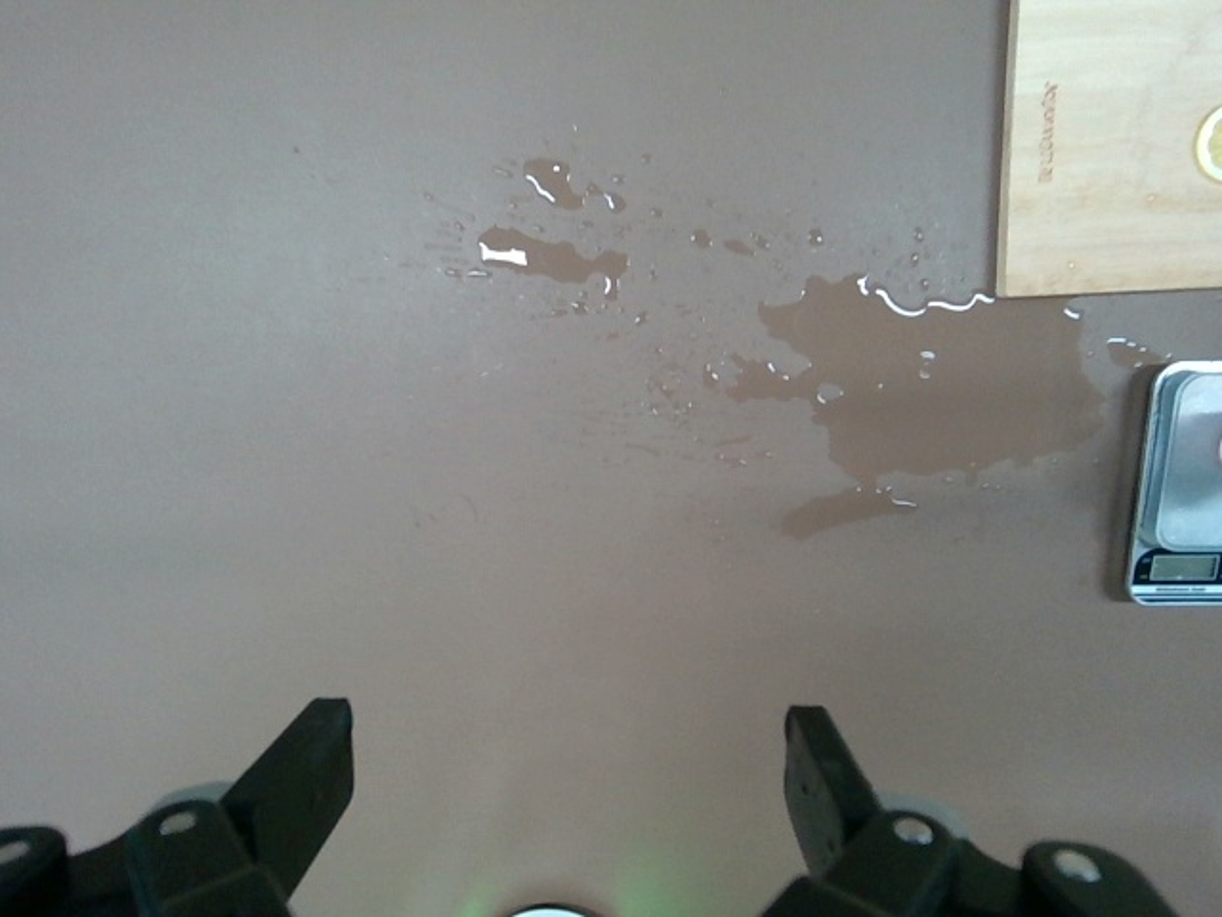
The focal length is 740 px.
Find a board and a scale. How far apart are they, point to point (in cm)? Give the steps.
Board: at (1110, 209), depth ≈ 55.8 cm
Scale: at (1177, 520), depth ≈ 58.5 cm
Difference in the image plane ≈ 24.9 cm
Depth difference = 58.5 − 55.8 = 2.7 cm
Distance = √(difference in the image plane² + depth difference²) = √(24.9² + 2.7²) = 25.0 cm
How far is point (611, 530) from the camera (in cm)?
62.9
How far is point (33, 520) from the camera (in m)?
0.629
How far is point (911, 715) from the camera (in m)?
0.661
